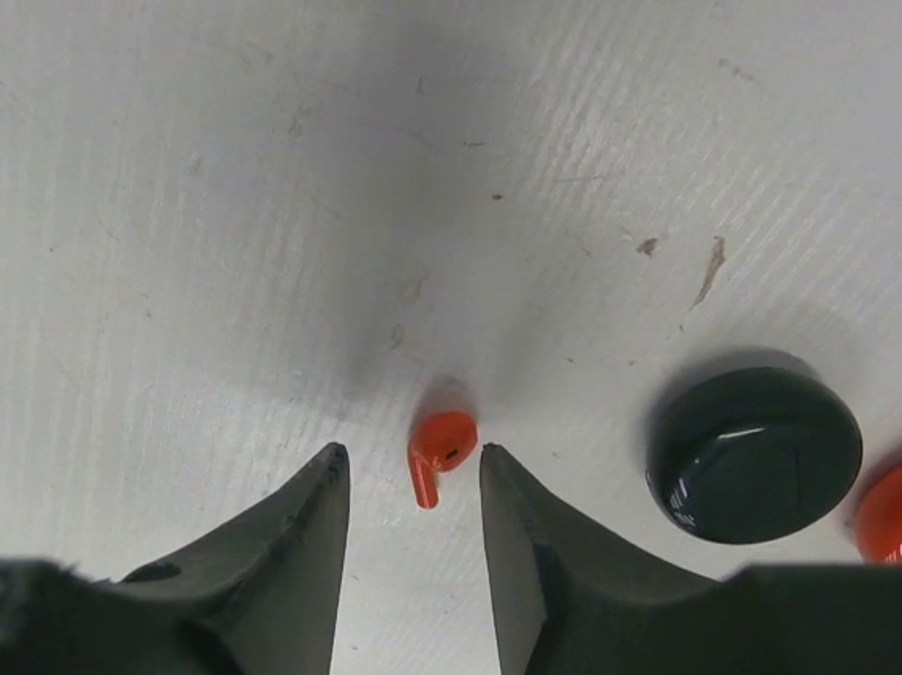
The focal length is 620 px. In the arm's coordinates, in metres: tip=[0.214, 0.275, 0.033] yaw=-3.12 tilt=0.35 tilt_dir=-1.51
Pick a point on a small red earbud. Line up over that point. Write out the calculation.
Small red earbud: at (445, 438)
Going straight down, the gripper lands at: (416, 430)
Error right in the image ~ 0.007 m
Error up in the image ~ 0.000 m
Image right, in the arm's axes = (cos(yaw), sin(yaw)) = (cos(-3.12), sin(-3.12)) = (-1.000, -0.022)
Image up, in the arm's axes = (-sin(yaw), cos(yaw)) = (0.022, -1.000)
Move = error right * image right + error up * image up = 0.007 * (-1.000, -0.022) + 0.000 * (0.022, -1.000) = (-0.007, 0.000) m
New position = tip + move = (0.214, 0.275) + (-0.007, 0.000) = (0.207, 0.275) m
Length of the move = sqrt((-0.007)**2 + 0.000**2) = 0.007 m
Already lined up (within 0.02 m)? 0.007 < 0.02, so yes
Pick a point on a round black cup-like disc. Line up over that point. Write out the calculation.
Round black cup-like disc: at (755, 451)
Going straight down, the gripper lands at: (416, 430)
Error right in the image ~ 0.078 m
Error up in the image ~ 0.006 m, after correcting for the viewing angle (in raw pixels, the point is below the landing spot)
Image right, in the arm's axes = (cos(yaw), sin(yaw)) = (cos(-3.12), sin(-3.12)) = (-1.000, -0.022)
Image up, in the arm's axes = (-sin(yaw), cos(yaw)) = (0.022, -1.000)
Move = error right * image right + error up * image up = 0.078 * (-1.000, -0.022) + 0.006 * (0.022, -1.000) = (-0.078, -0.008) m
New position = tip + move = (0.214, 0.275) + (-0.078, -0.008) = (0.136, 0.267) m
Length of the move = sqrt((-0.078)**2 + (-0.008)**2) = 0.078 m
Already lined up (within 0.02 m)? 0.078 >= 0.02, so no
